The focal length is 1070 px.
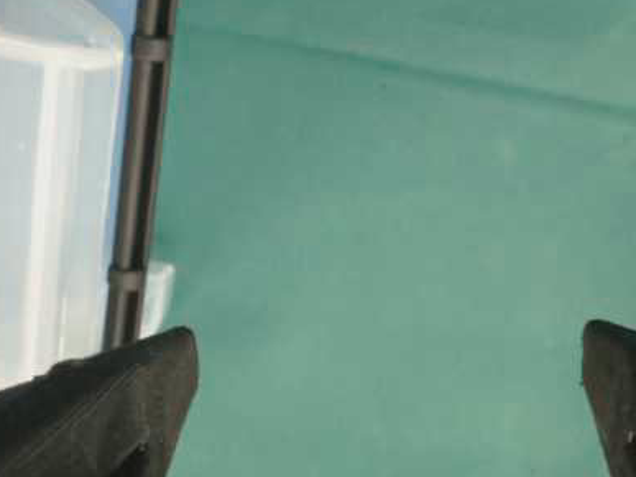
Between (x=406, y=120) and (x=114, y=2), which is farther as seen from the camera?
(x=406, y=120)

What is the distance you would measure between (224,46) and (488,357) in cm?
14.3

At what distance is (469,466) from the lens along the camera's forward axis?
39.6 centimetres

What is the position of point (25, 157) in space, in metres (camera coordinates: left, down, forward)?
(0.055, -0.015, 0.208)

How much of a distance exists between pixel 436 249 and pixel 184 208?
89 mm

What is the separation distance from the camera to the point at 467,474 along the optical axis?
0.397 meters

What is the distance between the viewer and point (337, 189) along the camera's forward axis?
372 mm

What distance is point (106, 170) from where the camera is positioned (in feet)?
0.730

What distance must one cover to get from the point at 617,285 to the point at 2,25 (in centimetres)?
24.1

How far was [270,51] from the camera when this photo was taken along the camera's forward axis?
361 mm

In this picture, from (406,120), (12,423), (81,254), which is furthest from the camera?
(406,120)

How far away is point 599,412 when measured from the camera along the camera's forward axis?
0.146 meters

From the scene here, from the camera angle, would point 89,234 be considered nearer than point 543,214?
Yes

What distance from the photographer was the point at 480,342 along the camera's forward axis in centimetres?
38.2

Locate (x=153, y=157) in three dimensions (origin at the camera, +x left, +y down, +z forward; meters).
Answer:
(0.041, -0.020, 0.276)

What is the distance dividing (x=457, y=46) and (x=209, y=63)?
0.271 ft

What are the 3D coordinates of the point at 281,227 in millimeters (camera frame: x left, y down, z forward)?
(13, -4, 378)

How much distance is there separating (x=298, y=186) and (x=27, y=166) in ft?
0.563

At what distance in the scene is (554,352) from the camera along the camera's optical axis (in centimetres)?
38.0

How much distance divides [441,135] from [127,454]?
0.247 m

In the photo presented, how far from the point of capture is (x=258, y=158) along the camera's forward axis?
0.372 m

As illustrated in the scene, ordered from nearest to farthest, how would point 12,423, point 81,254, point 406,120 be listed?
1. point 12,423
2. point 81,254
3. point 406,120

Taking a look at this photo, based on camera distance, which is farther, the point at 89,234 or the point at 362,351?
the point at 362,351
